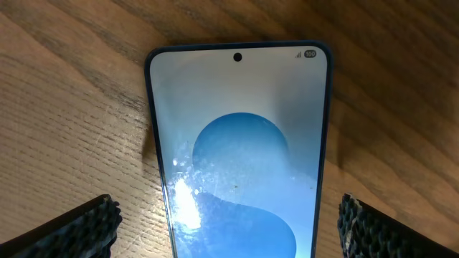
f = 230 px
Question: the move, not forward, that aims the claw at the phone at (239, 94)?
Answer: right 0.2 inches / up 1.7 inches

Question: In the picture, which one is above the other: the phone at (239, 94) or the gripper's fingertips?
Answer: the phone at (239, 94)

